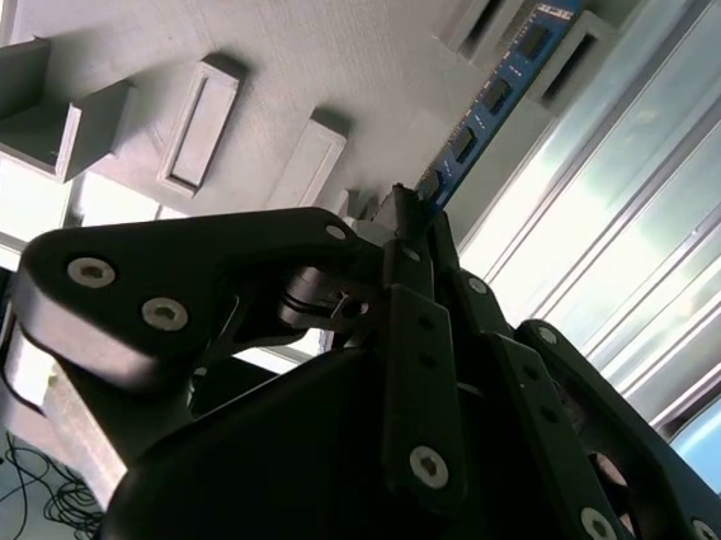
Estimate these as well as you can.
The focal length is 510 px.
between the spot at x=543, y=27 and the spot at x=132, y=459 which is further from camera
the spot at x=543, y=27
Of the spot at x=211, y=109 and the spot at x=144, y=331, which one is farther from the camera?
the spot at x=211, y=109
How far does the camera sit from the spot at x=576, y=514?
2.7 inches
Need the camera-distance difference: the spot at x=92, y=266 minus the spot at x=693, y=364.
-8.2 inches
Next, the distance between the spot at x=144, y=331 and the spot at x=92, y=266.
0.6 inches
